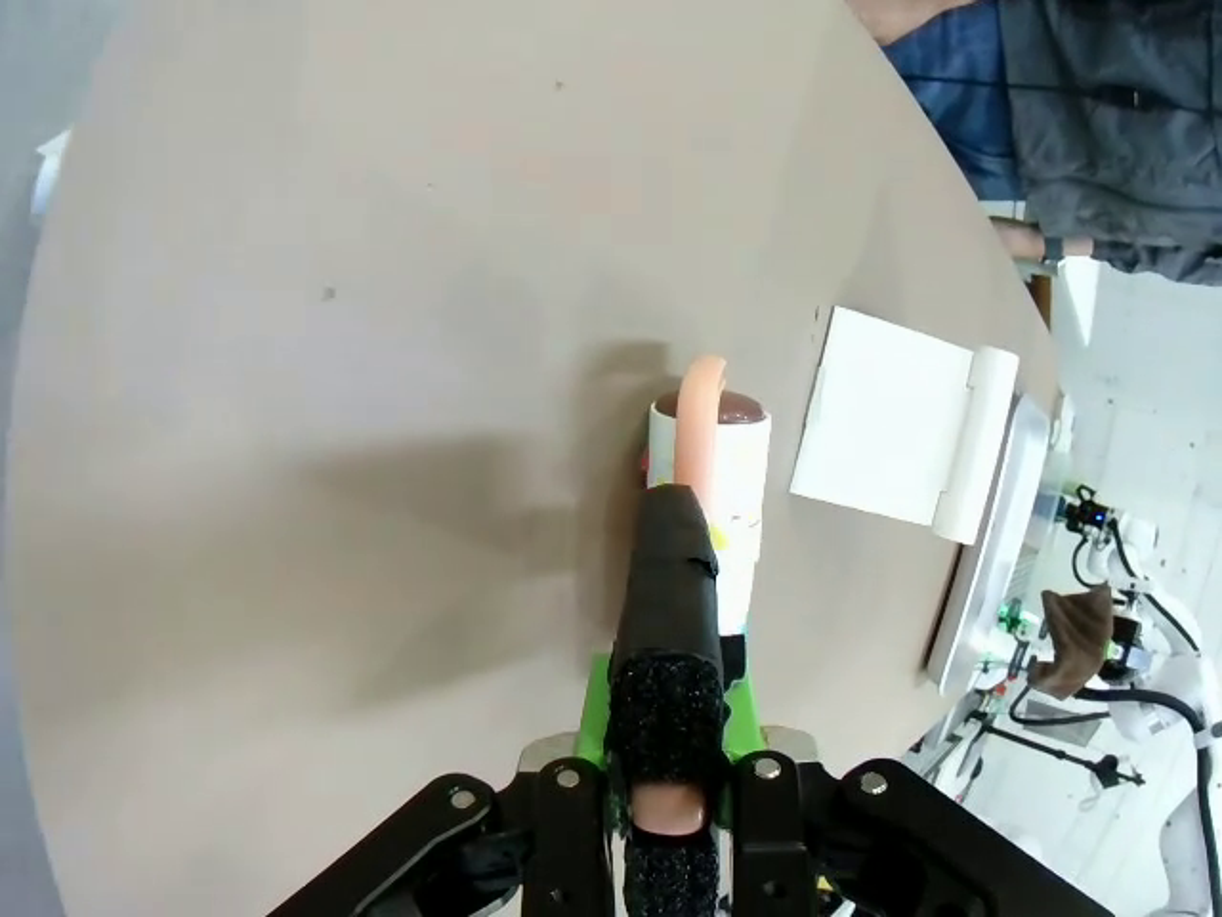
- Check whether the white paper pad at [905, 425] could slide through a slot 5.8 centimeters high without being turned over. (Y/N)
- N
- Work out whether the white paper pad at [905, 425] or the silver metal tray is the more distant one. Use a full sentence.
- Measured from the camera, the farther of the white paper pad at [905, 425] and the silver metal tray is the silver metal tray.
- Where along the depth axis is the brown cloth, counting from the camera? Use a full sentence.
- The distance from the camera to the brown cloth is 69.6 centimeters.
